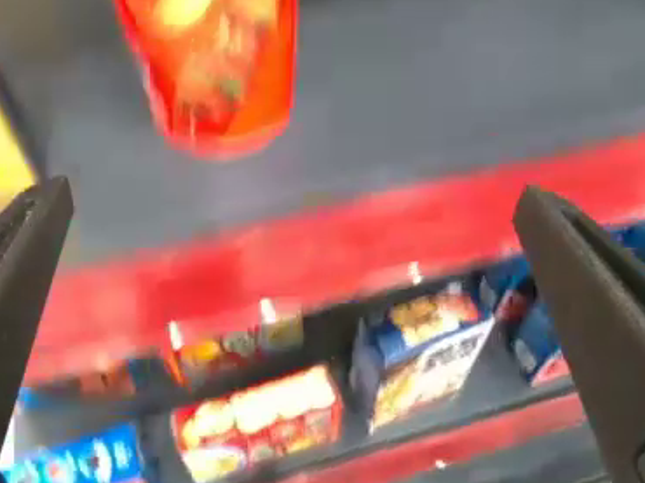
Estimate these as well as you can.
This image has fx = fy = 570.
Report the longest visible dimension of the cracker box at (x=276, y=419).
About 14.4 centimetres.
